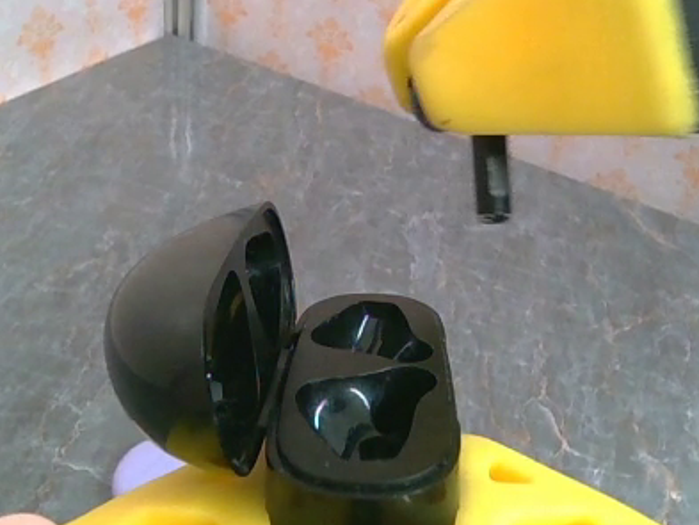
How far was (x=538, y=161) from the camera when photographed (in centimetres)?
75.1

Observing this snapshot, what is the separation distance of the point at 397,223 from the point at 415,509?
52.5 cm

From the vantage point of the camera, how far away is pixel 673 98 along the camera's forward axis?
0.093m

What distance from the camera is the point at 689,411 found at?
0.467 m

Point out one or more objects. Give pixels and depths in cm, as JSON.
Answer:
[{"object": "open case", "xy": [360, 408], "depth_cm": 8.2}]

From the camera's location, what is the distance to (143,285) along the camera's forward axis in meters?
0.072

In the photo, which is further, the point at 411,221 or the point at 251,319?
the point at 411,221

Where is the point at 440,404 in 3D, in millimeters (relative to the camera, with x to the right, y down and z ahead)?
(10, 16, 78)

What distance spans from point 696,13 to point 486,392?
15.18 inches

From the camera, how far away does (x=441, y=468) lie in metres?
0.068

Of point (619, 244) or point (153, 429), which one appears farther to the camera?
point (619, 244)

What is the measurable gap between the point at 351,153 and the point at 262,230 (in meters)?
0.582

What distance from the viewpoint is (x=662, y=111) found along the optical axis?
0.094m

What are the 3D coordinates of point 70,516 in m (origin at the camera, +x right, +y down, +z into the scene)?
(-0.137, 0.124, 0.350)

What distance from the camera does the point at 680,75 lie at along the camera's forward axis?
0.092 metres

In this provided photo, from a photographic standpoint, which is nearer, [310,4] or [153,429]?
[153,429]

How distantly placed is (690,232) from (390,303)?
24.77 inches

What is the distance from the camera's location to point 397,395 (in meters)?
0.083
